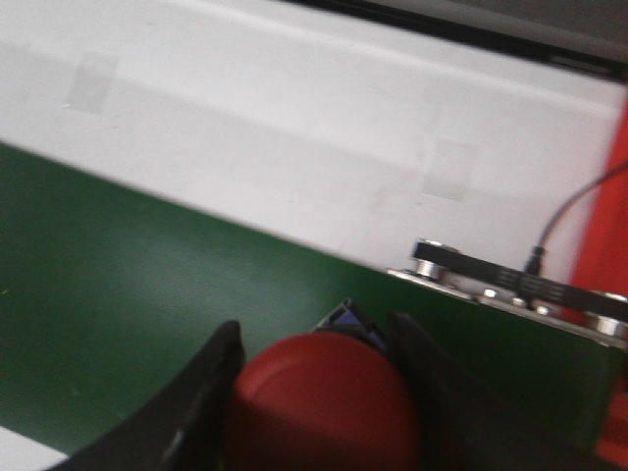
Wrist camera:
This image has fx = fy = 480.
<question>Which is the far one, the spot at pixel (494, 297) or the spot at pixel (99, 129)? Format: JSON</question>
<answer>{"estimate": "spot at pixel (99, 129)"}</answer>
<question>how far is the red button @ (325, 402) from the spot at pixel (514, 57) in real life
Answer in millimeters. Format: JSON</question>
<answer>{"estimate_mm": 329}</answer>
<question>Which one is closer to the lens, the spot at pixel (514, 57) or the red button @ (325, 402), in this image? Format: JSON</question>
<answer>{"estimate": "red button @ (325, 402)"}</answer>
